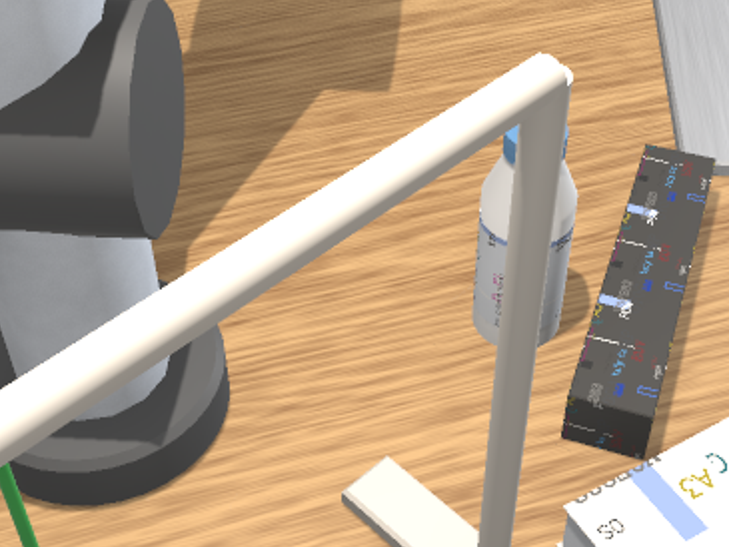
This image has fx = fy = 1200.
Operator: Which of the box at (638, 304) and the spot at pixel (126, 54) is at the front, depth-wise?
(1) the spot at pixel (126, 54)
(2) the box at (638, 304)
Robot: (1) the spot at pixel (126, 54)
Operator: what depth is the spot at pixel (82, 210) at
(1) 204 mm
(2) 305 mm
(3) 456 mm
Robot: (3) 456 mm
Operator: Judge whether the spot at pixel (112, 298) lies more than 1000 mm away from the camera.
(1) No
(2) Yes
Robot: (1) No
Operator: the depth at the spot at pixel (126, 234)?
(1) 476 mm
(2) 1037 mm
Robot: (1) 476 mm
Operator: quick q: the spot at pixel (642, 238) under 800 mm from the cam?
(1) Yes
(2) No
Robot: (1) Yes
